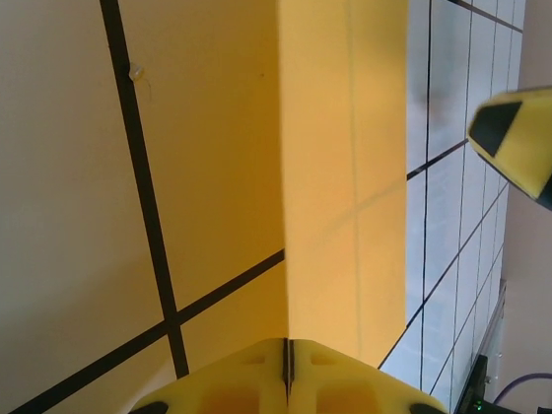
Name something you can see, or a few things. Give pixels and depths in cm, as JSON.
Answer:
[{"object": "sheet", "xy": [344, 175], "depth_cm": 16.1}]

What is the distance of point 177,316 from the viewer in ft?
0.32

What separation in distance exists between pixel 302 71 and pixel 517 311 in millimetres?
747

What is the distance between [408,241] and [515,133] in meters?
0.08

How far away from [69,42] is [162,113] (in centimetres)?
2.3

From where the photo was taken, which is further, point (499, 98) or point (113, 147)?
point (499, 98)

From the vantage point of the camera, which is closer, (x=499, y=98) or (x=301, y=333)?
(x=301, y=333)

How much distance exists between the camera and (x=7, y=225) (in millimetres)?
67

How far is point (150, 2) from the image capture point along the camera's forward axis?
0.274ft

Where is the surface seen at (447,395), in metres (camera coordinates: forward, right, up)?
(0.378, 0.171, -0.188)

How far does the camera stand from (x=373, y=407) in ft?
0.22

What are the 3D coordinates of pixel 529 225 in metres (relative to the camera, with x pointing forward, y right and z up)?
(0.644, 0.428, -0.031)

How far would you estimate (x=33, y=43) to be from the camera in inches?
2.65

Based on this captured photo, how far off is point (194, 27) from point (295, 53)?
4.1 centimetres

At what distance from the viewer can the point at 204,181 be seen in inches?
3.97

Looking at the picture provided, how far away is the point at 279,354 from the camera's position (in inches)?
3.17

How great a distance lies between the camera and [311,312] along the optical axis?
0.15m

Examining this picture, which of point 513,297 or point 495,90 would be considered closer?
point 495,90
